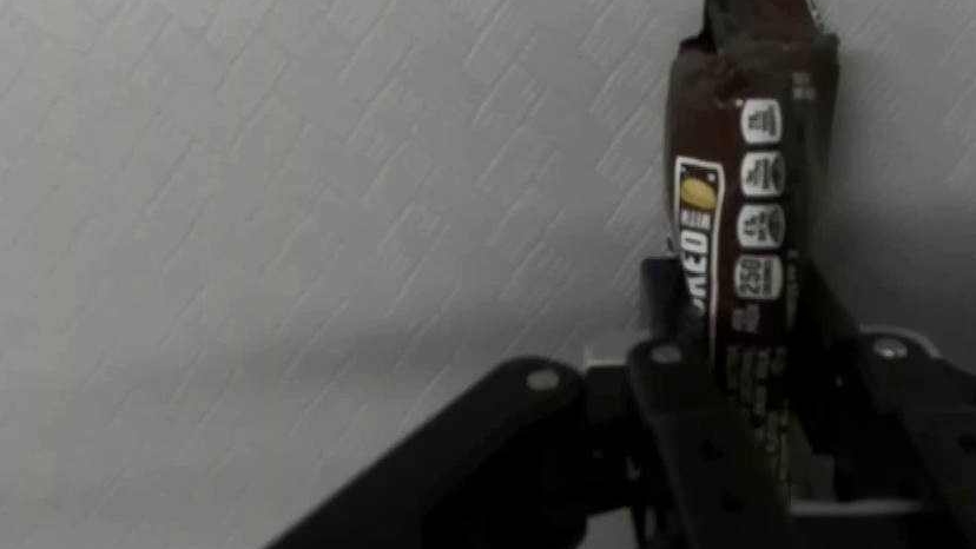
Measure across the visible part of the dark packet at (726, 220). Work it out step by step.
True span ≈ 2.2 cm
Edge pixels: (670, 214), (809, 230)
Apparent span = √((809 - 670)² + (230 - 214)²) = 140 px
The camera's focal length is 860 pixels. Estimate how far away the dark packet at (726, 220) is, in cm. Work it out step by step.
Depth = focal length × true span / apparent span = 860 × 2.2 / 140 = 13.5 cm
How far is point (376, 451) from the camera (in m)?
0.18
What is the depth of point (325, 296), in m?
0.17
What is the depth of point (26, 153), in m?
0.16
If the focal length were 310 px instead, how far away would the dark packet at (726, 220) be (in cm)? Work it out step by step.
Depth = focal length × true span / apparent span = 310 × 2.2 / 140 = 4.9 cm
